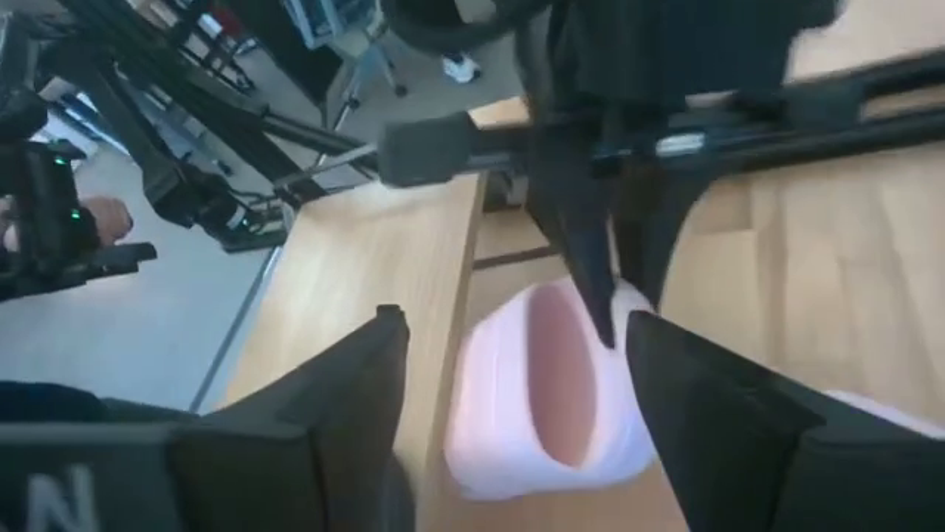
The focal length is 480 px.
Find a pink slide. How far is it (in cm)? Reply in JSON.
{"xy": [547, 433], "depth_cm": 22.4}
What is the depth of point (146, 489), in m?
0.04
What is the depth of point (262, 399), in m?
0.07
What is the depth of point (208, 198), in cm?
70.0
